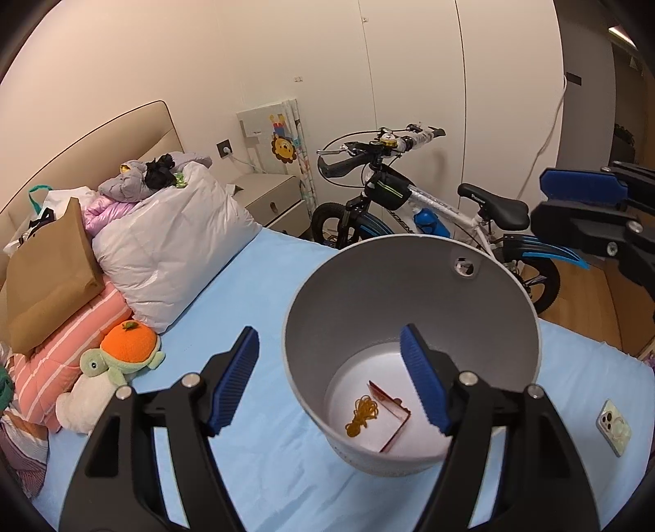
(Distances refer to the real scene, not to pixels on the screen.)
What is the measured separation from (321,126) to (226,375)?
4.222ft

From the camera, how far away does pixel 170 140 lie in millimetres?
872

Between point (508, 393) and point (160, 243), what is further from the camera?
point (160, 243)

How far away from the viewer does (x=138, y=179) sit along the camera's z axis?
20.65 inches

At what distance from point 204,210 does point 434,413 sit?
0.722 metres

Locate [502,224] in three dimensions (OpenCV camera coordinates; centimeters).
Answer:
(51.4, -12.4, 61.1)

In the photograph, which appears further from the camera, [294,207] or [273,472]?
[294,207]

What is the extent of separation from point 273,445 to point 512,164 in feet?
3.713

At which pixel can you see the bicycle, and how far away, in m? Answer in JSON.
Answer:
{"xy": [430, 205], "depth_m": 0.755}

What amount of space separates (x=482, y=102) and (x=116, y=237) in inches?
48.92

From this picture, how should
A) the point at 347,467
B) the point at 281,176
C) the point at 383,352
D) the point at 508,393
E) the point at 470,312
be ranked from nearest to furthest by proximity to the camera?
the point at 508,393 < the point at 470,312 < the point at 347,467 < the point at 383,352 < the point at 281,176

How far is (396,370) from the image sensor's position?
418mm

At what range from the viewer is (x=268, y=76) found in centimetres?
104.6

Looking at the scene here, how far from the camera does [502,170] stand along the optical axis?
0.764 metres

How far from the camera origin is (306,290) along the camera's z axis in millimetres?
237

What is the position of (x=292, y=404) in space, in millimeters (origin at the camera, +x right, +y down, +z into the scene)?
(-66, 248, 402)

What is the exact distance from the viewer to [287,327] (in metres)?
0.201

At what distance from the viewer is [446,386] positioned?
0.071m
